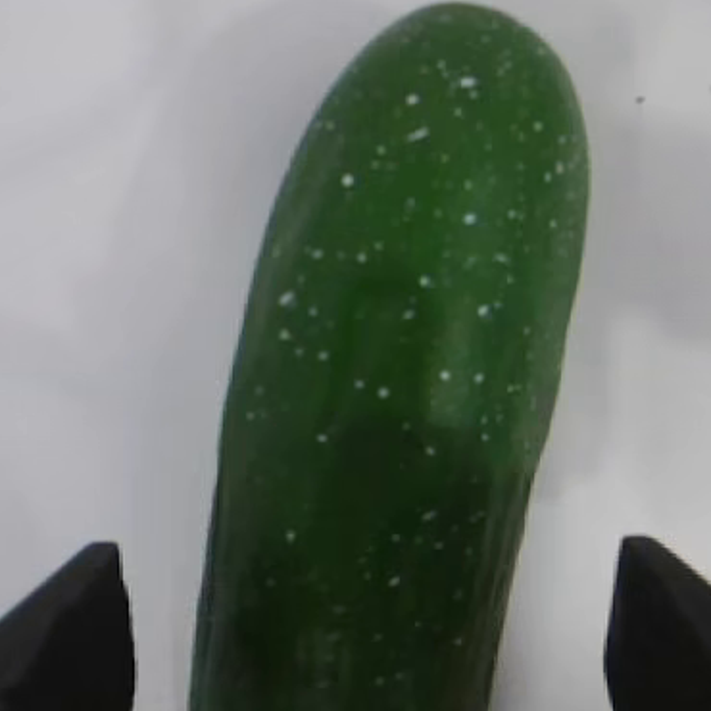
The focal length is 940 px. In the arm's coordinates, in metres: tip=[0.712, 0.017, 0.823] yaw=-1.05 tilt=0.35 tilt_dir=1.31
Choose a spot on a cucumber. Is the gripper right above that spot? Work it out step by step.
Cucumber: at (389, 464)
Spot straight below the gripper: (363, 605)
Gap right in the picture ~ 0.004 m
Gap up in the picture ~ 0.019 m
Picture right, in the arm's axes = (cos(yaw), sin(yaw)) = (cos(-1.05), sin(-1.05)) = (0.498, -0.867)
Picture up, in the arm's axes = (-sin(yaw), cos(yaw)) = (0.867, 0.498)
Move = gap right * picture right + gap up * picture up = 0.004 * (0.498, -0.867) + 0.019 * (0.867, 0.498) = (0.018, 0.006) m
New position = tip + move = (0.712, 0.017) + (0.018, 0.006) = (0.730, 0.023) m
Distance to move = sqrt(0.018**2 + 0.006**2) = 0.019 m
Lined up (within 0.02 m)? 0.019 < 0.02, so yes
